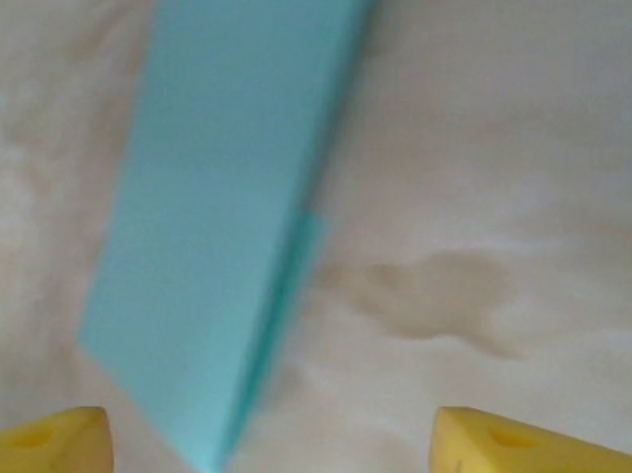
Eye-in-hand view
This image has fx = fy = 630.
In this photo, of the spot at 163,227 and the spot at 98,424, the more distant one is the spot at 163,227.
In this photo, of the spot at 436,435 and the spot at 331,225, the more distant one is the spot at 331,225.
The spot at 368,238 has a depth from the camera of 0.19 meters.
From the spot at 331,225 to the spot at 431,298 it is 0.04 meters.
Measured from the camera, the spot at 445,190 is 0.18 meters away.
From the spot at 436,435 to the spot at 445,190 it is 0.10 meters.
